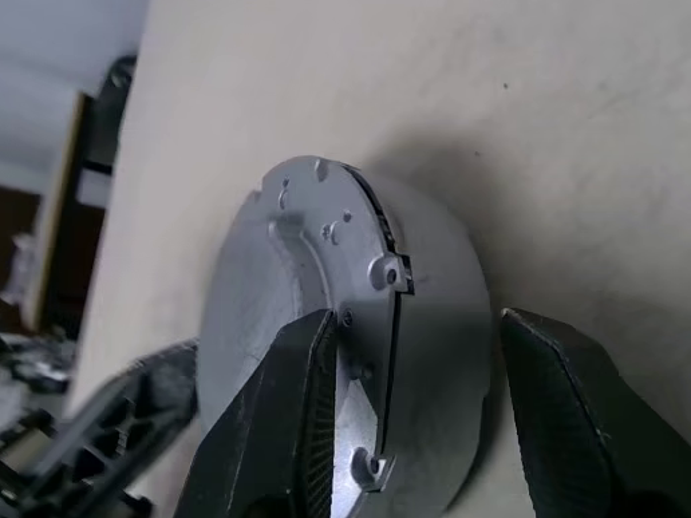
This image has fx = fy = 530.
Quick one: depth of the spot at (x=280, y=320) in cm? 11.0
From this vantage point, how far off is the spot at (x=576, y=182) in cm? 10.6
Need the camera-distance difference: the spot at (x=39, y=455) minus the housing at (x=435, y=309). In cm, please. 7.5
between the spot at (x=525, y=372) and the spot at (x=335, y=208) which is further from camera spot at (x=335, y=208)
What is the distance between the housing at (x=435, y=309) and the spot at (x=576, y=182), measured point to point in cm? 4.2
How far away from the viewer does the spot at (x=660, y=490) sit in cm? 5.5
